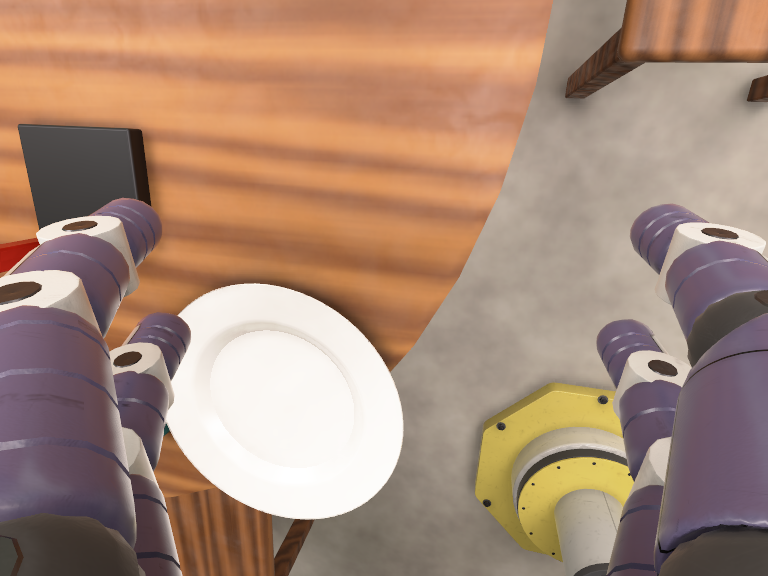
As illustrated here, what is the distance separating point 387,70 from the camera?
33.8 centimetres

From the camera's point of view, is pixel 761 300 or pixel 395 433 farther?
pixel 395 433

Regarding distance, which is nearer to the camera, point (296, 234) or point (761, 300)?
point (761, 300)

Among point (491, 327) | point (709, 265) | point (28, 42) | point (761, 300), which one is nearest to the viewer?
point (761, 300)

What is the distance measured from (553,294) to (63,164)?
1.025m

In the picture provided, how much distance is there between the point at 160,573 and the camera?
10.5 cm

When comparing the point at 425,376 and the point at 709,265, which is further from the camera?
the point at 425,376

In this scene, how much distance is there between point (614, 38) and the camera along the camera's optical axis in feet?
1.962

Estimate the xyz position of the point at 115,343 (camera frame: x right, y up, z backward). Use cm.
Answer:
(-31.3, -6.5, -49.0)

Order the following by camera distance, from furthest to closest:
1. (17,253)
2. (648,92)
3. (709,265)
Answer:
(648,92)
(17,253)
(709,265)

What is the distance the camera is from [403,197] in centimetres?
36.5

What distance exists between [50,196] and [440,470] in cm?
124.0

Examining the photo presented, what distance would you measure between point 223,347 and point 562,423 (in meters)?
1.000

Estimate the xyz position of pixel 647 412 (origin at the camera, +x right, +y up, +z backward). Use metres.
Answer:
(0.098, -0.046, -0.156)

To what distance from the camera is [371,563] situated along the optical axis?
1517mm

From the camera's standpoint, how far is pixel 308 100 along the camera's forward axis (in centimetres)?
35.9

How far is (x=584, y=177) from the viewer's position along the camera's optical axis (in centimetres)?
99.6

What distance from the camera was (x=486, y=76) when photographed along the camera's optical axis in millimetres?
324

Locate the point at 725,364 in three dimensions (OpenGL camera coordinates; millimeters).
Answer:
(69, -15, -85)

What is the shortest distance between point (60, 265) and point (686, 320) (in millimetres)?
180

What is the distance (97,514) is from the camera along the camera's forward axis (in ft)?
0.200

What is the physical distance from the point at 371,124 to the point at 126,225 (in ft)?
0.782

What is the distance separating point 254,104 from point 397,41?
0.135 metres
